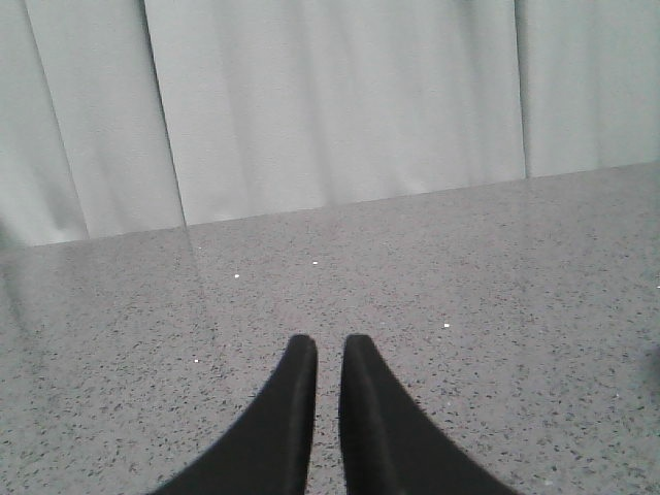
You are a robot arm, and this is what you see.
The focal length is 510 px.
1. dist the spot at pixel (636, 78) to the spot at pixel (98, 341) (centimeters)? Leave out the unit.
65.5
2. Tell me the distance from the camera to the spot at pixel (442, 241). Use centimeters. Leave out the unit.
47.9
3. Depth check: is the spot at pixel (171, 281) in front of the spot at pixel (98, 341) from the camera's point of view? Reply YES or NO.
NO
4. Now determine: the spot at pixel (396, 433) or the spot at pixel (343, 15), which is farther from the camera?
spot at pixel (343, 15)
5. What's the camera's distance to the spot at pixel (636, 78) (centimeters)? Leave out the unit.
62.6
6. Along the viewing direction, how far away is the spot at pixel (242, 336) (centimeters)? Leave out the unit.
35.6
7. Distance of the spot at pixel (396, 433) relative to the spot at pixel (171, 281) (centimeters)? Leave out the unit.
42.5
